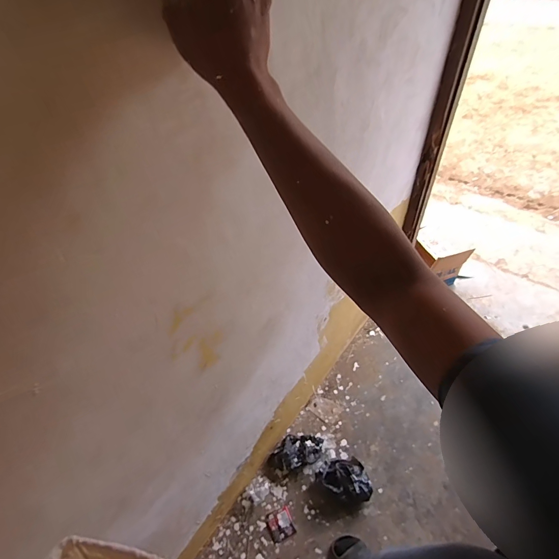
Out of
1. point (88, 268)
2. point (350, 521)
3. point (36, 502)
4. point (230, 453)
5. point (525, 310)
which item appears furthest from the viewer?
point (525, 310)

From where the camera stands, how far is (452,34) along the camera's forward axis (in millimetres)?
941

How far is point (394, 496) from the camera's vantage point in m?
1.26

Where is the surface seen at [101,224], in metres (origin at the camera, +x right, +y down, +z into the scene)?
(-0.199, -0.062, 0.382)

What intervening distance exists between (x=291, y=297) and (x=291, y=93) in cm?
48.6

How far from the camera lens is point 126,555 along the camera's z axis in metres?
0.39

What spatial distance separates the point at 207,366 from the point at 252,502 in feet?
2.88

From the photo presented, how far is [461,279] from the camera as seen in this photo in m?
1.95

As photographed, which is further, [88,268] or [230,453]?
[230,453]

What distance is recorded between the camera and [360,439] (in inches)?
55.02

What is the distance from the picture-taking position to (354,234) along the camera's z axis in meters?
0.32

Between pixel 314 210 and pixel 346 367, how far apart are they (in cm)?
133.0

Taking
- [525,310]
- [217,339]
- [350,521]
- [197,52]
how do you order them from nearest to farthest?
[197,52] < [217,339] < [350,521] < [525,310]

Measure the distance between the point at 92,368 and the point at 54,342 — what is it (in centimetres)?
7.2

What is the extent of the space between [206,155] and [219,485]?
1.02 m

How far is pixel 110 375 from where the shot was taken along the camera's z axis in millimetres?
484

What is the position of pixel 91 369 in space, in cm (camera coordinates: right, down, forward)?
(-24.8, 11.9, 45.0)

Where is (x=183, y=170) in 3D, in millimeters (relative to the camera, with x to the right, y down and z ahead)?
(-123, -139, 433)

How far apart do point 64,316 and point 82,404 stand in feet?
0.48

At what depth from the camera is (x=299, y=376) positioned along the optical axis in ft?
4.10

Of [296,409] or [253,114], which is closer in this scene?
[253,114]

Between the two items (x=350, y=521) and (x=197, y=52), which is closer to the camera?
(x=197, y=52)

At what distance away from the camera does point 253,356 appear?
853mm
